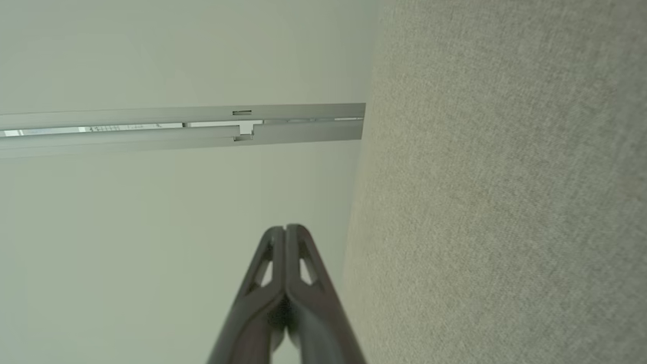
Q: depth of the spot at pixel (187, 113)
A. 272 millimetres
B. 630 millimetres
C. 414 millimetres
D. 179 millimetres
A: B
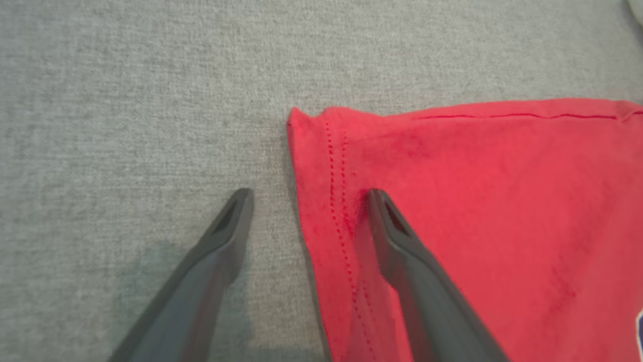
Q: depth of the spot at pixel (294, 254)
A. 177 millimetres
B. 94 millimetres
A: B
